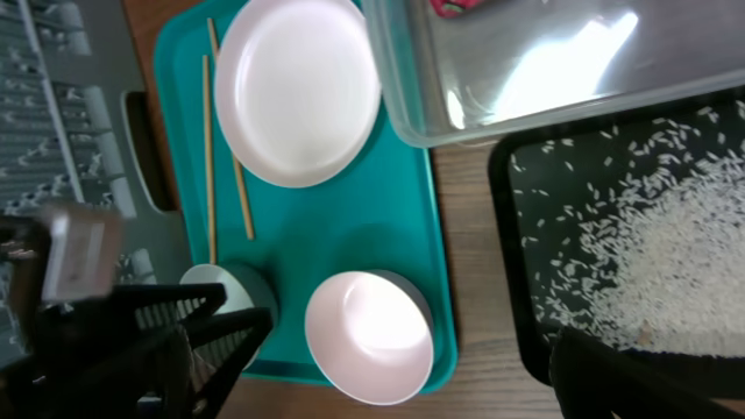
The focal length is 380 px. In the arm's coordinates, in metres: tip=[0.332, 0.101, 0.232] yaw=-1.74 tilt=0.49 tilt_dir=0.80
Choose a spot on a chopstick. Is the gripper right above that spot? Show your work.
Chopstick: pixel (211, 22)
Where the gripper would land: (488, 209)
Gap right in the picture: about -0.292 m
Gap up in the picture: about 0.180 m
Picture right, in the arm's axes = (cos(yaw), sin(yaw)) = (cos(-1.74), sin(-1.74)) = (-0.168, -0.986)
Picture up, in the arm's axes = (-sin(yaw), cos(yaw)) = (0.986, -0.168)
Move = gap right * picture right + gap up * picture up = -0.292 * (-0.168, -0.986) + 0.180 * (0.986, -0.168) = (0.227, 0.258) m
New position = tip + move = (0.332, 0.101) + (0.227, 0.258) = (0.559, 0.359) m
Length of the move = sqrt(0.227^2 + 0.258^2) = 0.344 m
Lined up (within 0.02 m)? 0.344 >= 0.02, so no
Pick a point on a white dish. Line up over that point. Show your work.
White dish: pixel (368, 318)
Where the gripper would land: (488, 209)
Gap right in the picture: about -0.104 m
Gap up in the picture: about -0.111 m
Picture right, in the arm's axes = (cos(yaw), sin(yaw)) = (cos(-1.74), sin(-1.74)) = (-0.168, -0.986)
Picture up, in the arm's axes = (-sin(yaw), cos(yaw)) = (0.986, -0.168)
Move = gap right * picture right + gap up * picture up = -0.104 * (-0.168, -0.986) + (-0.111) * (0.986, -0.168) = (-0.092, 0.121) m
New position = tip + move = (0.332, 0.101) + (-0.092, 0.121) = (0.240, 0.222) m
Length of the move = sqrt((-0.092)^2 + 0.121^2) = 0.152 m
Lined up already (within 0.02 m)? 0.152 >= 0.02, so no
